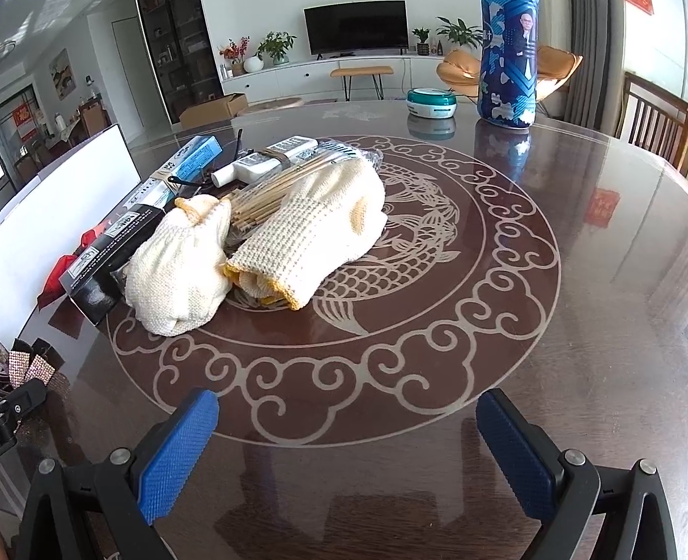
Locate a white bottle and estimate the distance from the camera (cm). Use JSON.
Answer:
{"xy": [265, 161], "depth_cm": 27.4}

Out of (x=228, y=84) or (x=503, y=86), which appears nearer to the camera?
(x=503, y=86)

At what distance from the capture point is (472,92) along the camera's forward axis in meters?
1.434

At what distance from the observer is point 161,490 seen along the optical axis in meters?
0.058

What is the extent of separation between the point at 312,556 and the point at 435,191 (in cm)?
25.2

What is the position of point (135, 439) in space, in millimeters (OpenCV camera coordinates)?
(-110, 81, 117)

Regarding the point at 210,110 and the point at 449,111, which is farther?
the point at 210,110

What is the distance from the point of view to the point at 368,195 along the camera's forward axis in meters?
0.175

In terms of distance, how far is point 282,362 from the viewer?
145 millimetres

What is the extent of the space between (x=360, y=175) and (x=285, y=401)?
13.0 centimetres

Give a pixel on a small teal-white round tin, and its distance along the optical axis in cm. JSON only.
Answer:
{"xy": [430, 103], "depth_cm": 36.2}

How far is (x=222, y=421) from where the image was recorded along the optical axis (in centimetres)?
12.5

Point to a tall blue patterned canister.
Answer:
(510, 43)

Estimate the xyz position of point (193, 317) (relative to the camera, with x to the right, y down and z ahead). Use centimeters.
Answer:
(-8.1, 1.9, 15.1)

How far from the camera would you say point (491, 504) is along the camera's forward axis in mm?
87

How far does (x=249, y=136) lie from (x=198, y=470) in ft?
1.392

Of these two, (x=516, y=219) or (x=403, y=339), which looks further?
(x=516, y=219)

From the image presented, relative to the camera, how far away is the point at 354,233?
0.173 meters

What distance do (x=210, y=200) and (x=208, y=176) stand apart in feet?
0.329

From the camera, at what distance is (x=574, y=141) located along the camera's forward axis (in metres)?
0.335
